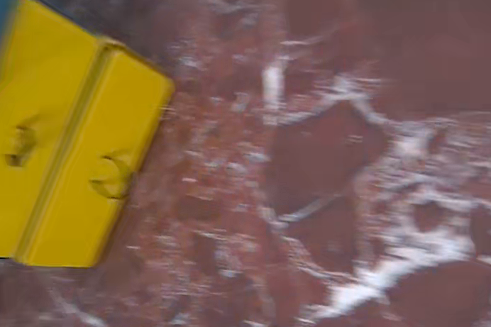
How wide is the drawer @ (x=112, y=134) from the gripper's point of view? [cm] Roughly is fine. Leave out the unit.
6
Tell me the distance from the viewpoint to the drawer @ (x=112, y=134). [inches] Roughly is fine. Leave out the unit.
16
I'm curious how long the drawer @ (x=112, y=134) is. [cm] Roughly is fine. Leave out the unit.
18
